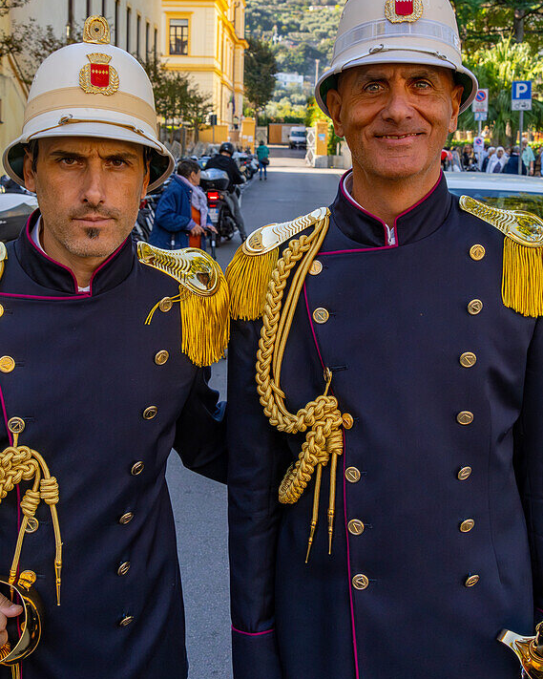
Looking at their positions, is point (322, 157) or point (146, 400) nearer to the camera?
point (146, 400)

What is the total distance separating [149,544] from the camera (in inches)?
80.9

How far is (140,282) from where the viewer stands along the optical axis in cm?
210

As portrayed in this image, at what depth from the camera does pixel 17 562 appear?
1917mm

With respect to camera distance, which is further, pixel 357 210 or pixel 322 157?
pixel 322 157

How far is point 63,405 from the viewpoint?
194cm

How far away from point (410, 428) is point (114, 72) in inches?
37.5

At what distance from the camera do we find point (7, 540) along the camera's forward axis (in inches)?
76.5

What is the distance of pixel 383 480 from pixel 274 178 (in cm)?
4687

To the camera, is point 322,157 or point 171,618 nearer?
point 171,618

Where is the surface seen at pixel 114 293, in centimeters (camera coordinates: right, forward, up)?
(-33, 204, 10)

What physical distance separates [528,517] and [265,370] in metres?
0.64

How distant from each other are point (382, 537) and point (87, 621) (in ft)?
2.06

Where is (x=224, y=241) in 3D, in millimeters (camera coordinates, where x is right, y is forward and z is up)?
(-938, 19432, 1957)

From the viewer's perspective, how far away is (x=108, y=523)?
1.98 m

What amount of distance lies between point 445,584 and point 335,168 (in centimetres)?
5658

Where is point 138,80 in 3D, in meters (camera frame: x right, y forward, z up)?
(-0.28, 2.09, 0.55)

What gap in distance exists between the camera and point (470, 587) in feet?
6.45

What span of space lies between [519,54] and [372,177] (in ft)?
126

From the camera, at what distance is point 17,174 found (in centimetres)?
228

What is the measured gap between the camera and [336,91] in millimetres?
2170
